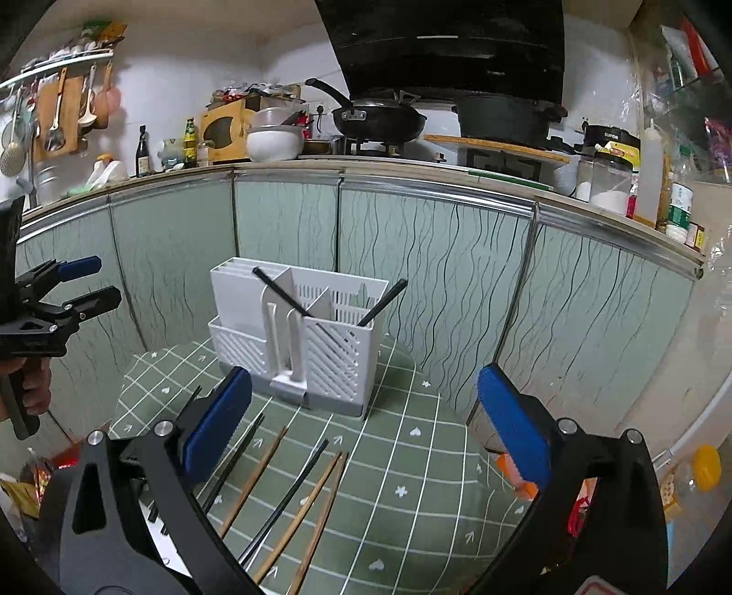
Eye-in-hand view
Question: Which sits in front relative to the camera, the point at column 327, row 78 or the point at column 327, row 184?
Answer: The point at column 327, row 184

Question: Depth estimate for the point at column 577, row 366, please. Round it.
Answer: 47 centimetres

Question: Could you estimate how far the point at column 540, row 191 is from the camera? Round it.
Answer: 43 centimetres

